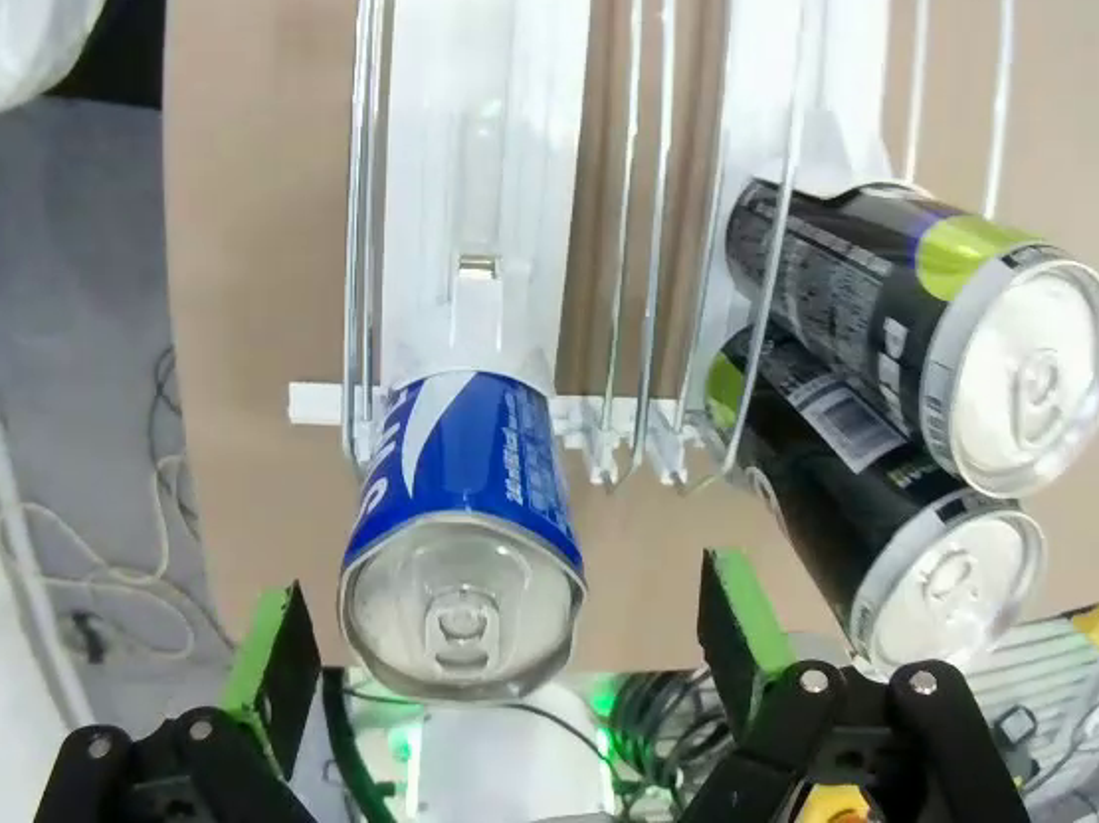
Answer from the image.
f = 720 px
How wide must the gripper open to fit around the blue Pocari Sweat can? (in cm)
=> About 4.4 cm
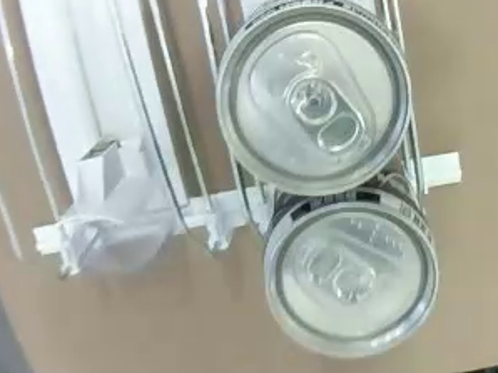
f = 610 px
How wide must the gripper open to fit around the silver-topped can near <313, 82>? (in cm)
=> About 5.5 cm
